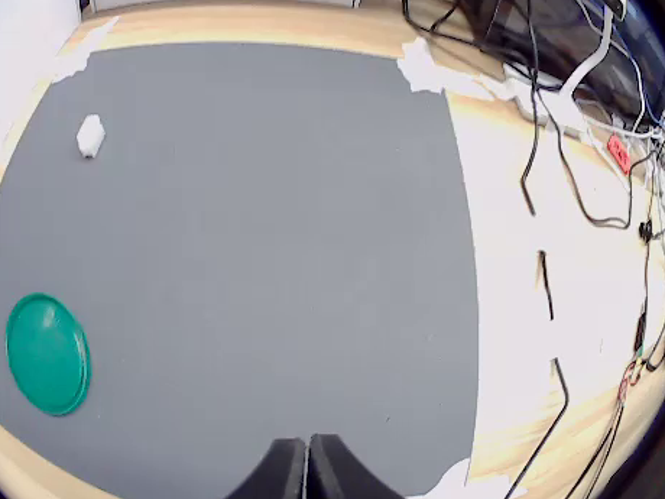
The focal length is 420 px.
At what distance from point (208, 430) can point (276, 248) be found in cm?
11.9

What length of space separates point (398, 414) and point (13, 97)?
0.437 meters

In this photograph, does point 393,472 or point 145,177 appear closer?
point 393,472

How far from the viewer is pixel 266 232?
248mm

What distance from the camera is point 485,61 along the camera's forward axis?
0.366 meters

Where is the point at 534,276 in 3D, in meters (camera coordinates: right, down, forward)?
(0.149, 0.023, 0.259)

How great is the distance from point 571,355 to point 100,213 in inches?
14.25

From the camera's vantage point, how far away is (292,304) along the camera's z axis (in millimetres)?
232

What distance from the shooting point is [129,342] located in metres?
0.207

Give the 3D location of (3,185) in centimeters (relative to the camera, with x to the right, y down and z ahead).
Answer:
(-28.8, -4.9, 23.3)

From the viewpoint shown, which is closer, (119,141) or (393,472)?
(393,472)

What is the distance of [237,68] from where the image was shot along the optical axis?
30.8 cm

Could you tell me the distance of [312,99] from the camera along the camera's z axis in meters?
0.301

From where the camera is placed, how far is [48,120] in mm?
266

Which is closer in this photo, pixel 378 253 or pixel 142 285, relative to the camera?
pixel 142 285

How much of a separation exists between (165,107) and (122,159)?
5.7 cm

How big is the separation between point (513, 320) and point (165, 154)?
0.881ft

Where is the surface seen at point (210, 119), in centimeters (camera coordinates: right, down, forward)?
(-8.9, -9.5, 28.1)

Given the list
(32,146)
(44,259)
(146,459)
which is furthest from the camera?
(32,146)

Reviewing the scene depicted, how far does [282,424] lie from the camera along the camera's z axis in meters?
0.202

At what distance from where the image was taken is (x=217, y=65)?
0.308 metres

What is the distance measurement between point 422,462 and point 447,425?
2.8 cm

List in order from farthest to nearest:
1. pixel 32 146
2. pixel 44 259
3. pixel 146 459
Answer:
pixel 32 146 → pixel 44 259 → pixel 146 459
